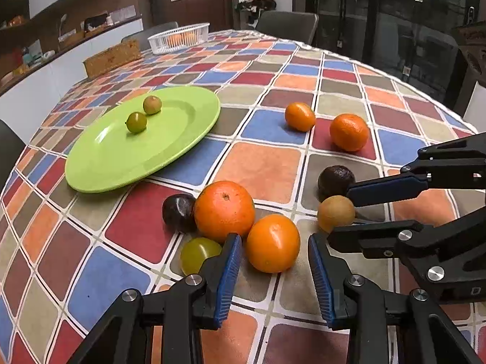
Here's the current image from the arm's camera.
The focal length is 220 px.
direction to move the large orange seen at 223,208 to reach the smaller orange seen at 299,116, left or right: right
In this picture, the large orange seen at 223,208 is positioned, with respect to the green plate seen at 108,158, to the right.
In terms of distance from the viewer, the smaller orange seen at 299,116 is, compared with the large orange seen at 223,208, farther.
toward the large orange seen at 223,208, the camera-relative depth direction for the green plate seen at 108,158: closer
Considering only the image's vertical axis, the way the smaller orange seen at 299,116 lies from the large orange seen at 223,208 is up.
